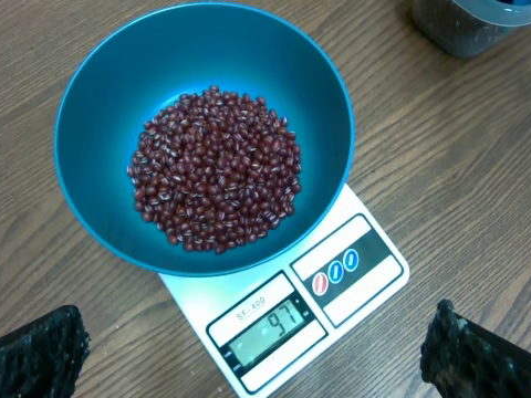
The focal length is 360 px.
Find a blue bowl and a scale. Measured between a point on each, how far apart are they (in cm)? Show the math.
Blue bowl: pixel (195, 45), depth ≈ 24.7 cm
Scale: pixel (268, 313), depth ≈ 25.3 cm
Difference across the image ≈ 19.3 cm
Depth difference = 25.3 − 24.7 = 0.6 cm
Straight-line distance = √(difference across the image² + depth difference²) = √(19.3² + 0.6²) = 19.3 cm
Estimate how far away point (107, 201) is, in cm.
23.0
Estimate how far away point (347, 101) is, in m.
0.204
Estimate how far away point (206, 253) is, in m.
0.236
